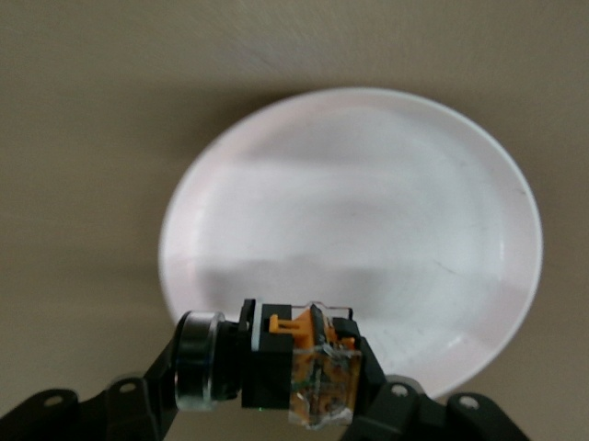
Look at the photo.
Judging by eye, the orange switch located at x=300, y=362 is 117 mm from the camera.
Judging by eye, pixel x=329, y=169 is 169 mm from the camera.
Judging by eye, pixel x=204, y=198 is 173 mm from the camera.
Judging by eye, pixel x=357, y=112 is 156 mm from the camera.
Judging by eye, pixel x=66, y=152 is 174 mm from the camera.
